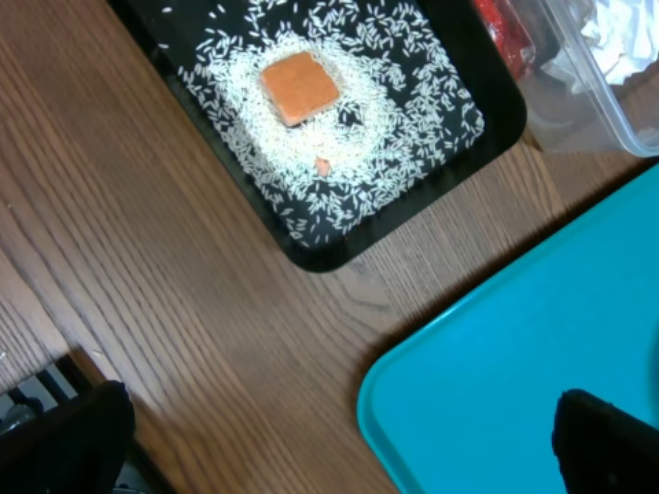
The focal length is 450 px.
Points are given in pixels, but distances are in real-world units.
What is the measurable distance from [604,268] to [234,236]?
29.3cm

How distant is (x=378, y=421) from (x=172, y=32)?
31.0cm

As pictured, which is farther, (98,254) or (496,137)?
(496,137)

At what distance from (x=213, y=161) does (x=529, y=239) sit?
0.244 meters

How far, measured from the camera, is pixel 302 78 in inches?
11.08

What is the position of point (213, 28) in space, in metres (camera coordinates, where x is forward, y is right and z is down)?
(0.293, -0.076, -0.143)

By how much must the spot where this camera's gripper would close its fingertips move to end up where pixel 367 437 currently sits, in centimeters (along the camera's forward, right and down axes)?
(23.3, 2.6, 10.7)

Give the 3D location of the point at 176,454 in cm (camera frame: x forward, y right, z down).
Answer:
(32.3, -11.0, 15.0)

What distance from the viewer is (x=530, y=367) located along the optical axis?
352 millimetres

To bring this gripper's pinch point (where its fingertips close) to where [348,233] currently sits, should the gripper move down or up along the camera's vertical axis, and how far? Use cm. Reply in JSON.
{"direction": "up", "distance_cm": 4.3}

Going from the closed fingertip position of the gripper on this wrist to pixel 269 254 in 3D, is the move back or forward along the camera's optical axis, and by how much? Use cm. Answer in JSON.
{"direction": "forward", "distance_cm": 22.3}

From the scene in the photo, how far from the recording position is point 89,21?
0.287 metres

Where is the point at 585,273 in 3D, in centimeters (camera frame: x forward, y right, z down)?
(35.1, 20.7, 2.2)

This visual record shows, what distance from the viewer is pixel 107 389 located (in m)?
0.089

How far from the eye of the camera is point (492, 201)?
0.337 meters

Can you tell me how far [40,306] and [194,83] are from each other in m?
0.180

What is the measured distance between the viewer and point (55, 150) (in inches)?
11.49

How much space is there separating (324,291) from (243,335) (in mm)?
66

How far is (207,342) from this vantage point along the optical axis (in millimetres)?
318

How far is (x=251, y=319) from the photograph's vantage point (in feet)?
1.051

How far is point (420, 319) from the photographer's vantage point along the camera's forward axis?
338mm

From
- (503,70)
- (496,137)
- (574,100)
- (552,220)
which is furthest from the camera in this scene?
(552,220)

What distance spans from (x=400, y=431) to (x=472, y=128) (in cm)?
23.7

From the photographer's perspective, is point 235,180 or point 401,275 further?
point 401,275

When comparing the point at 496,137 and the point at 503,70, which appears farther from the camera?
the point at 496,137

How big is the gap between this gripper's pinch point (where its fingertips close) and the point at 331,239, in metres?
0.228

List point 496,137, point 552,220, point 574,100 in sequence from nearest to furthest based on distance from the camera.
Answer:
point 574,100
point 496,137
point 552,220
